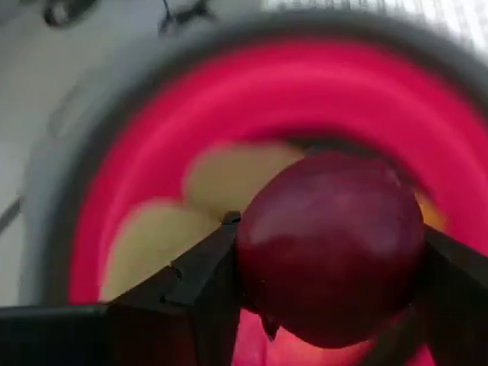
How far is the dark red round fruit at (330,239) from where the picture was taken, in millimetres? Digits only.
81
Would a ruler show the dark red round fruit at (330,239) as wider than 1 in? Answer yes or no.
Yes
